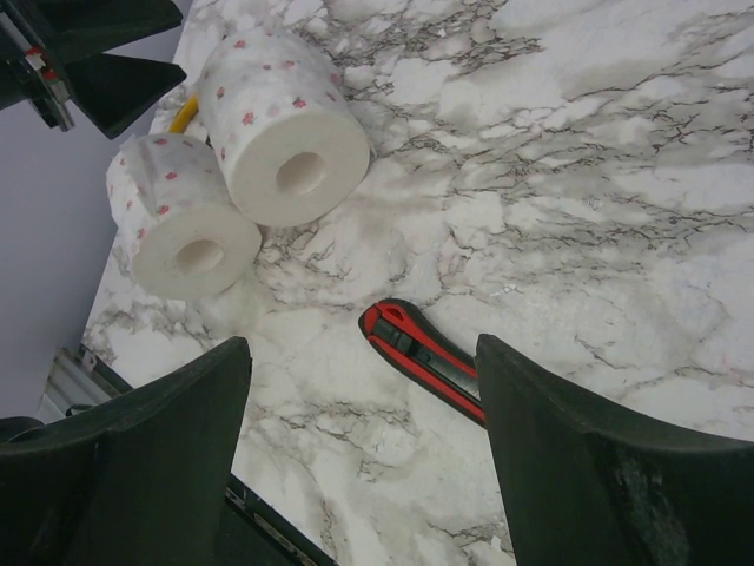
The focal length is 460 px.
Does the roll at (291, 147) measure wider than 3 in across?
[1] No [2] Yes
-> 2
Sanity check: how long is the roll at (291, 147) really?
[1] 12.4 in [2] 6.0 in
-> 2
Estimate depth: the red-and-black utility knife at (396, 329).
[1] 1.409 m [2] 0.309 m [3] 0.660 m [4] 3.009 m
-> 2
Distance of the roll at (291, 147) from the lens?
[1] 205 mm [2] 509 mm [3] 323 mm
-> 3
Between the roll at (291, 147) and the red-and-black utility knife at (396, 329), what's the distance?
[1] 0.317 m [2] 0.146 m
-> 2
